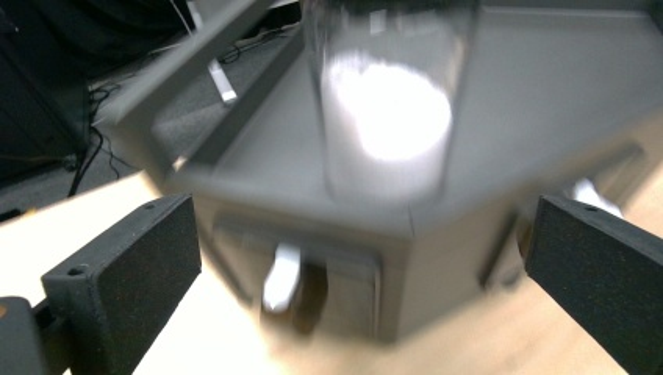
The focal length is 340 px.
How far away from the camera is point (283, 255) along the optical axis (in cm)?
15.5

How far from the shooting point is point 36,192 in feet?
4.538

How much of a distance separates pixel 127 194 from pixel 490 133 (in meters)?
0.348

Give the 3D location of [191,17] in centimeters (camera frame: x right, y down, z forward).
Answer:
(-77.6, -94.2, 186.7)

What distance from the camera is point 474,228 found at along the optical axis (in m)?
0.146

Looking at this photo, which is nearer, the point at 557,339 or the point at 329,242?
the point at 329,242

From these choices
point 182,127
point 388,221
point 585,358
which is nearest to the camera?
point 388,221

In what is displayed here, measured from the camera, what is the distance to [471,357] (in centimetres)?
22.5

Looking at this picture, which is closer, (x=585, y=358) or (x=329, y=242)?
(x=329, y=242)

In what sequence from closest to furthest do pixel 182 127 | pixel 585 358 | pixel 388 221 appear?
1. pixel 388 221
2. pixel 585 358
3. pixel 182 127

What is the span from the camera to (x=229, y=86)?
1794 millimetres

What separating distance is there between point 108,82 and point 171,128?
645mm

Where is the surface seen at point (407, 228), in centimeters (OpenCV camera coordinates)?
(2.9, 1.6, 12.9)

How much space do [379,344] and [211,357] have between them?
11.7cm

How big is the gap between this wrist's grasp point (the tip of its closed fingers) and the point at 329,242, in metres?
0.040

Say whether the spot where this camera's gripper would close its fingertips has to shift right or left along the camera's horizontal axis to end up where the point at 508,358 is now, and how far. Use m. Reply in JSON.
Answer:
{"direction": "right", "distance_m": 0.108}

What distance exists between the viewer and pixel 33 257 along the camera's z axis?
1.045 ft

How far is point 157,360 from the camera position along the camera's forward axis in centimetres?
23.8

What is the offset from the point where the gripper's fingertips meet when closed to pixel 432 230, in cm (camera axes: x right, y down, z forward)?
(2.9, 0.9, 1.6)

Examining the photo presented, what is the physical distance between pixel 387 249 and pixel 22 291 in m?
0.339

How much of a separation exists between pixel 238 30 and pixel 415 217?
5.82 inches

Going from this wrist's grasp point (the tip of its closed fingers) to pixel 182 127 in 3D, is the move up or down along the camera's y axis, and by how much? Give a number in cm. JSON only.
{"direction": "up", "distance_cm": 30.2}

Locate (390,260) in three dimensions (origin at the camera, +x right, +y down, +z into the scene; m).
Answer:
(0.025, 0.031, 0.144)

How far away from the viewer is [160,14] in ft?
5.909

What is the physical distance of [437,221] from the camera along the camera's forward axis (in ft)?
0.423

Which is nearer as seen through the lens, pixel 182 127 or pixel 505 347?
pixel 505 347

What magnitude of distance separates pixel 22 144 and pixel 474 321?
1.753m
